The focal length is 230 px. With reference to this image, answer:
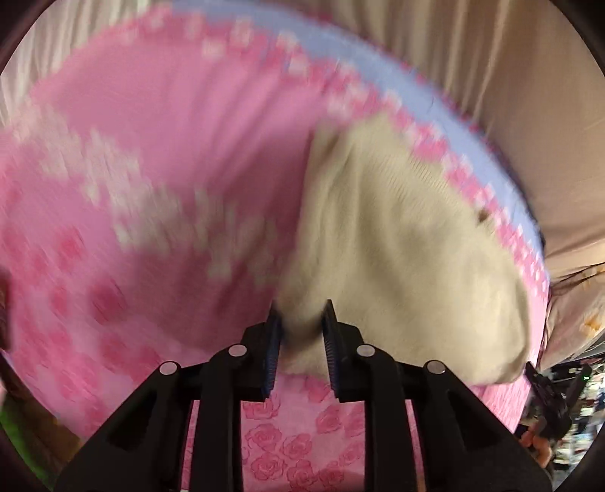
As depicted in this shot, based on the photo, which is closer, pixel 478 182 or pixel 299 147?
pixel 299 147

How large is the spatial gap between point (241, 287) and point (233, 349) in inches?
3.99

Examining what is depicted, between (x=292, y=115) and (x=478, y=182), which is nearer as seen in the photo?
(x=292, y=115)

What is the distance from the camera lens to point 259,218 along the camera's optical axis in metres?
0.19

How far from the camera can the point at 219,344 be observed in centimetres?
15.9

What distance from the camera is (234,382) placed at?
0.06 meters

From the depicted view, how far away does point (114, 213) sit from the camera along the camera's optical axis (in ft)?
0.48

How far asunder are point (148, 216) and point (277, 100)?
7.27 inches

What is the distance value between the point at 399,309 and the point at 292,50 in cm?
37.2

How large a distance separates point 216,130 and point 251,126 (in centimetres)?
3.5

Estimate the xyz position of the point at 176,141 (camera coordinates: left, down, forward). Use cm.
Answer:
(11.6, -9.7, 17.7)

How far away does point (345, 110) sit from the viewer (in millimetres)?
261

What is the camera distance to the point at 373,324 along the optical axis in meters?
0.16

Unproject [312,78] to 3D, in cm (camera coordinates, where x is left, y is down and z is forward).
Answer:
(-1.5, -22.8, 25.7)

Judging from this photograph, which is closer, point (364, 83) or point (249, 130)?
point (249, 130)

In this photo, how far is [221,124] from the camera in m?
0.20

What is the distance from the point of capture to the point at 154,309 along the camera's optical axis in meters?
0.15
